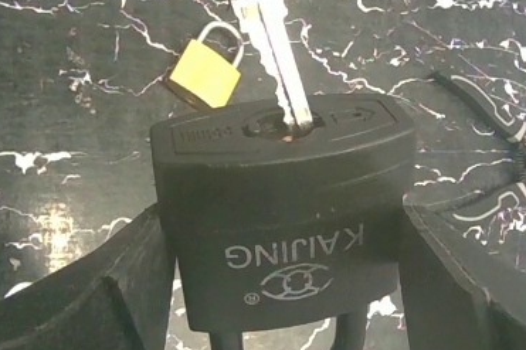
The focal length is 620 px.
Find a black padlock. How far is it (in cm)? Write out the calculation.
Pixel: (278, 204)
Edges: (180, 266), (397, 239)
Span in the image = √((397 − 180)² + (266 − 239)²) = 219 px
True span ≈ 4.8 cm
Depth = focal length × true span / span in the image = 620 × 4.8 / 219 = 13.6 cm
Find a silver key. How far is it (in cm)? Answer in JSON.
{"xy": [261, 10], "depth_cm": 12.4}
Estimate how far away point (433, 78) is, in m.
0.477
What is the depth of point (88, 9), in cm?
33.5
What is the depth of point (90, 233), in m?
0.312
